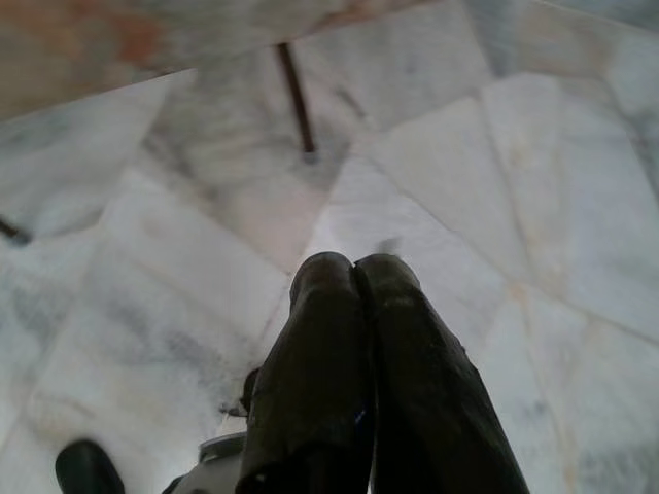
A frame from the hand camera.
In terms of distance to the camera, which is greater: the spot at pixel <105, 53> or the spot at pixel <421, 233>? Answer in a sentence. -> Of the spot at pixel <105, 53> and the spot at pixel <421, 233>, the more distant from the viewpoint is the spot at pixel <421, 233>.
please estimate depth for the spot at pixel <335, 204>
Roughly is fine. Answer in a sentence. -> The camera sees the spot at pixel <335, 204> at a depth of 27 inches.
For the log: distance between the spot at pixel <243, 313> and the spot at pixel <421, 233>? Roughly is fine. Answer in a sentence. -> Taking depth into account, the spot at pixel <243, 313> and the spot at pixel <421, 233> are 12 inches apart.
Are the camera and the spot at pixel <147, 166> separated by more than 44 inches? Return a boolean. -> False
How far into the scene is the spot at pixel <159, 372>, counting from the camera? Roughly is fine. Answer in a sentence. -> The spot at pixel <159, 372> appears at a camera distance of 25 inches.
